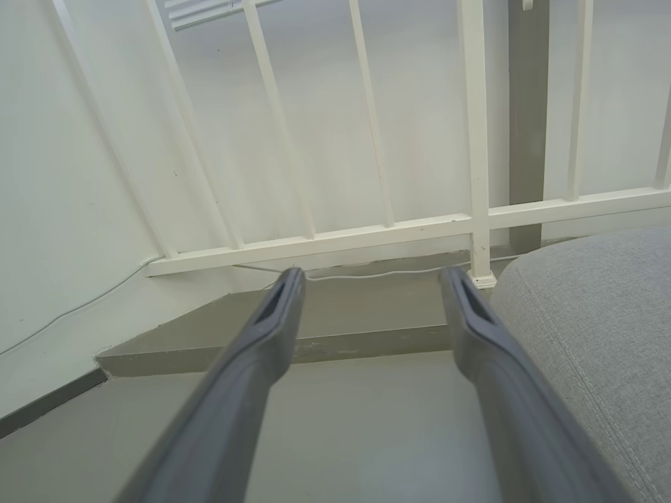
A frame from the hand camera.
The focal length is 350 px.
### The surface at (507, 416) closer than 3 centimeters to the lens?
no

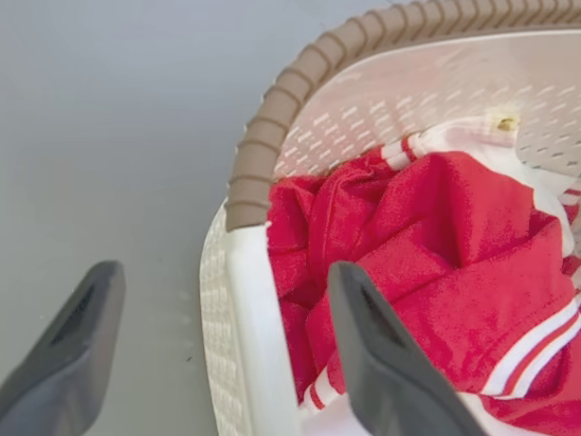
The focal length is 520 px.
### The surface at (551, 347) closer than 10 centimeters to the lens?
no

